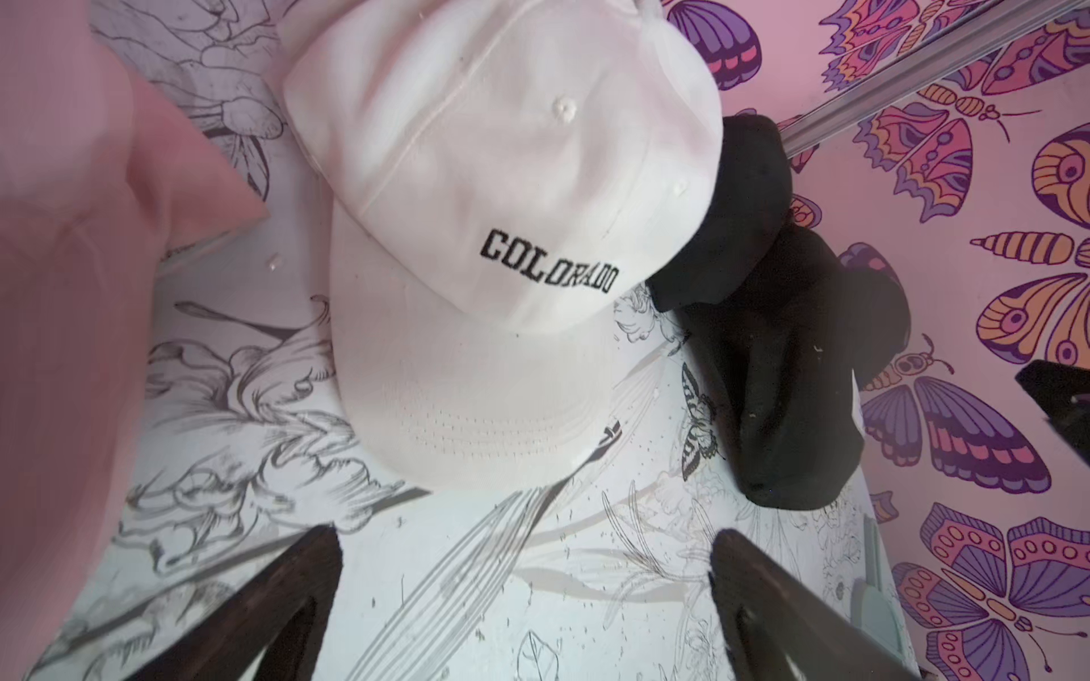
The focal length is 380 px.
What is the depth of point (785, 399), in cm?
29.4
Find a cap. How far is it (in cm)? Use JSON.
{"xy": [508, 133], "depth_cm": 14.6}
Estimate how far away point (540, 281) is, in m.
0.171
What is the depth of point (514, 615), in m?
0.202
